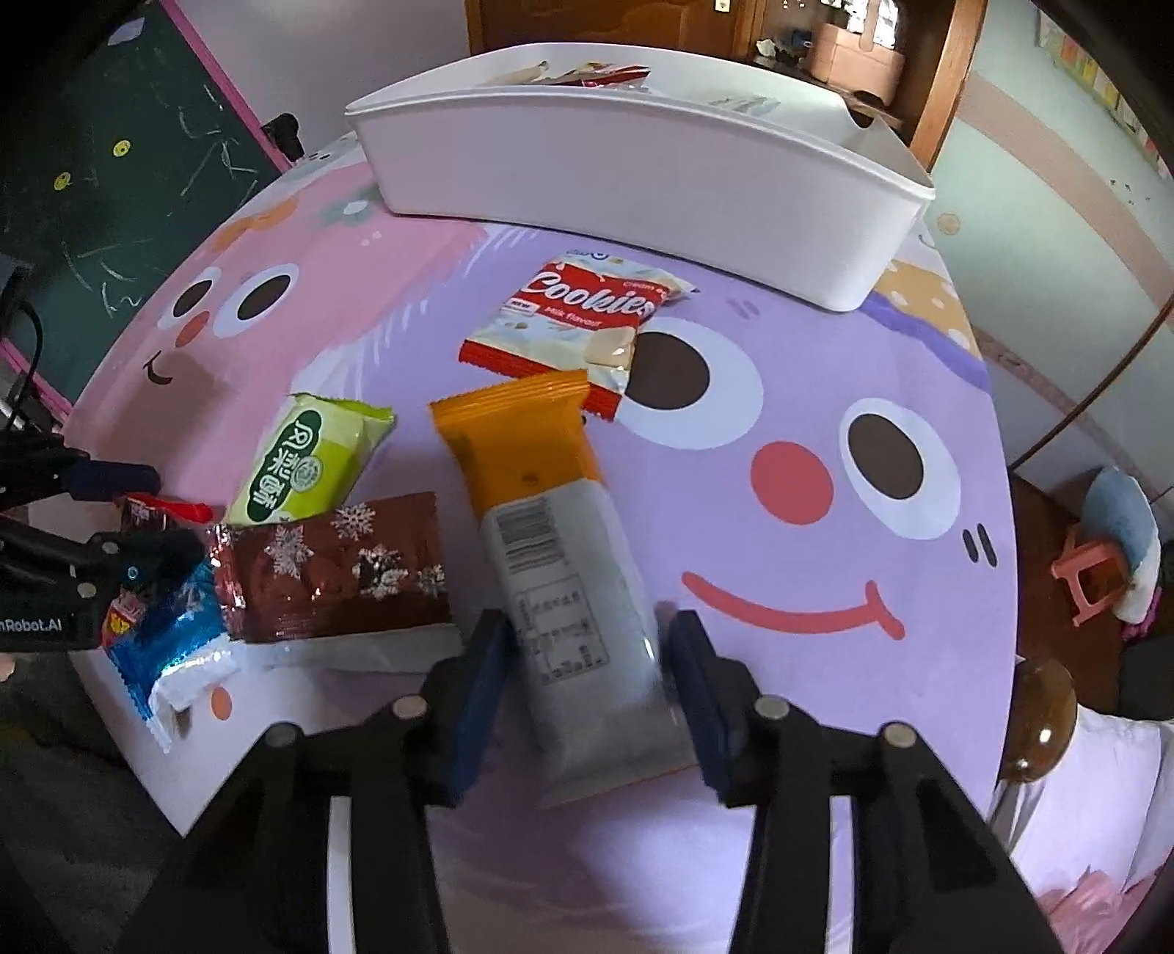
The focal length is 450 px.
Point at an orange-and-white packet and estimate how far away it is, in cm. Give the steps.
Pixel: (543, 514)
Edge pixels: (504, 600), (635, 563)
Size in the image = sqrt((635 - 504)^2 + (600 - 563)^2) = 136 px
Real size: about 3.5 cm
Distance = focal length * real size / size in the image = 450 * 3.5 / 136 = 11.6 cm
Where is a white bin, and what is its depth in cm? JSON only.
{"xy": [638, 191], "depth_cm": 16.9}
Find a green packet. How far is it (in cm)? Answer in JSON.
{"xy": [308, 462], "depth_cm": 13.2}
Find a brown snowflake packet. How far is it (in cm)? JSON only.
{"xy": [337, 572], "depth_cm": 11.0}
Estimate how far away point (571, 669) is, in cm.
10.4
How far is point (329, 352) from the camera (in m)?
0.175
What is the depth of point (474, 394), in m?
0.138
